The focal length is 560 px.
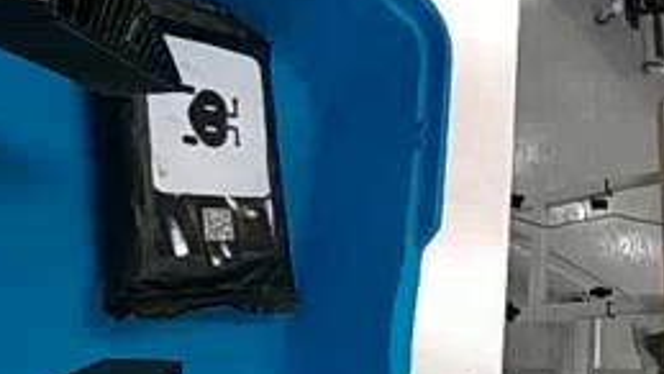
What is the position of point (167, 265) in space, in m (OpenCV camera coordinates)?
(-0.062, 0.030, 0.216)

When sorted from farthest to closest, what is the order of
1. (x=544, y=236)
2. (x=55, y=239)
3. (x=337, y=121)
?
(x=544, y=236) → (x=337, y=121) → (x=55, y=239)

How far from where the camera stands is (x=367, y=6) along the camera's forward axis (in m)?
0.277

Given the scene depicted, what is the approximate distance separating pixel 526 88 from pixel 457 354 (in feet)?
6.453

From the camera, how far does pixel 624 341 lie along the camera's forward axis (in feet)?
7.675

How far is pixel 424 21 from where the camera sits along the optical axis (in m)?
0.287

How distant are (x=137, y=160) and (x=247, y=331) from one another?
9.7 centimetres

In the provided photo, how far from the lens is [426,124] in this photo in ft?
0.900

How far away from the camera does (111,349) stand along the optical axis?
0.222 m

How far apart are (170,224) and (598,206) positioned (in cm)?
112.8

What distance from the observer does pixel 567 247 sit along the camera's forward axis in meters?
2.222

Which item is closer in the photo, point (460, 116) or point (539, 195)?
point (460, 116)

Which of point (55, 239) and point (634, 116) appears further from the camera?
point (634, 116)

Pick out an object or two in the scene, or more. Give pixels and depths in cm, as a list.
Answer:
- package (208, 149): 24.0 cm

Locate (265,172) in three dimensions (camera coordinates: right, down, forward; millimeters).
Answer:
(-30, -6, 258)

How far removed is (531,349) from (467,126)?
65.15 inches

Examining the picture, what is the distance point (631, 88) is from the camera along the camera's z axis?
2.934 metres

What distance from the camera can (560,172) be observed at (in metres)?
2.239
